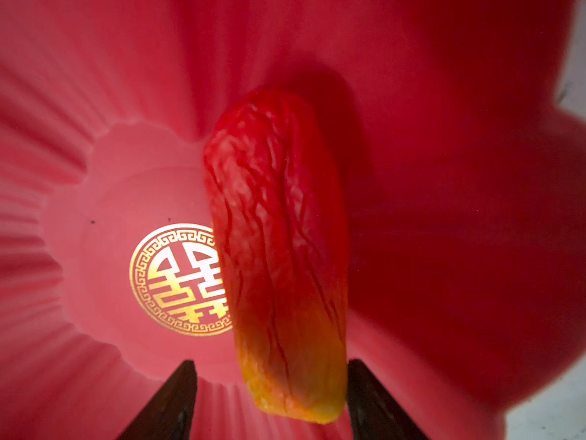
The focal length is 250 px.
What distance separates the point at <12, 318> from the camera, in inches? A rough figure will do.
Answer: Close to 4 in.
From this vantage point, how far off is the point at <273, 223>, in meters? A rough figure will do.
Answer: About 0.07 m.
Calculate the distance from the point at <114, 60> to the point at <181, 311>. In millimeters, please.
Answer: Roughly 100 mm.
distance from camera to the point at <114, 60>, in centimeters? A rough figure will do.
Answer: About 7 cm.
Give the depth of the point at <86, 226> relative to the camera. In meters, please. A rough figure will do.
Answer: 0.10 m, roughly.
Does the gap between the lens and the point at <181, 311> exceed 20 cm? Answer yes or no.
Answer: no
